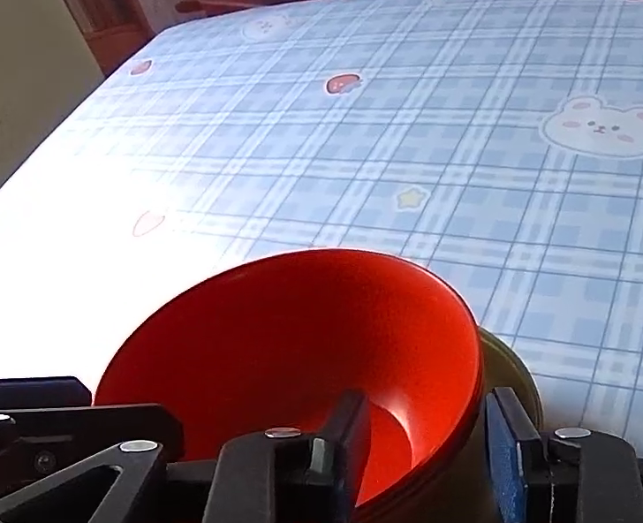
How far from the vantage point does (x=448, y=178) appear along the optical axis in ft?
1.105

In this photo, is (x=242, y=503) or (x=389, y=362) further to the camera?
(x=389, y=362)

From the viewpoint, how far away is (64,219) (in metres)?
0.463

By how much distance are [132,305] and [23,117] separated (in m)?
0.968

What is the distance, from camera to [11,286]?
43.2cm

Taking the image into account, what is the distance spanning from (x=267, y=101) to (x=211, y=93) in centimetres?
7.1

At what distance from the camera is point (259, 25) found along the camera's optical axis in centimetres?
58.8

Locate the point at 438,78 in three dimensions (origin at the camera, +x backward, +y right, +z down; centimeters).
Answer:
(-40.9, 7.3, -11.8)

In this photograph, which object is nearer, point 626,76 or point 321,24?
point 626,76

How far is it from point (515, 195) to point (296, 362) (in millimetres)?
155

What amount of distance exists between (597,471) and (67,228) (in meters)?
0.434

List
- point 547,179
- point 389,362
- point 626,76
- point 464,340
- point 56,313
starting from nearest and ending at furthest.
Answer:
point 464,340, point 389,362, point 547,179, point 626,76, point 56,313

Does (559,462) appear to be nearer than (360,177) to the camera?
Yes

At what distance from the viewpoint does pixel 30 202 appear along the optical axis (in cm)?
51.0

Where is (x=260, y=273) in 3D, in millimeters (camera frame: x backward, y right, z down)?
(-208, -19, 4)

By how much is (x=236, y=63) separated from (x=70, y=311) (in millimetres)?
262

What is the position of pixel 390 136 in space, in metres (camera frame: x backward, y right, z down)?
(-0.380, 0.039, -0.073)

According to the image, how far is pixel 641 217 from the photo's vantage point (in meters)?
0.272

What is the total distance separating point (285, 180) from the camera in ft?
1.272

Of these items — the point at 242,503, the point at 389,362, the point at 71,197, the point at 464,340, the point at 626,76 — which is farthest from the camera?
the point at 71,197

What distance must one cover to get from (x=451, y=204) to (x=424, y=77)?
13.0 centimetres

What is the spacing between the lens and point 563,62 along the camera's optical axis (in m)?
0.376

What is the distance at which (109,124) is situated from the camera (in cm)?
55.1
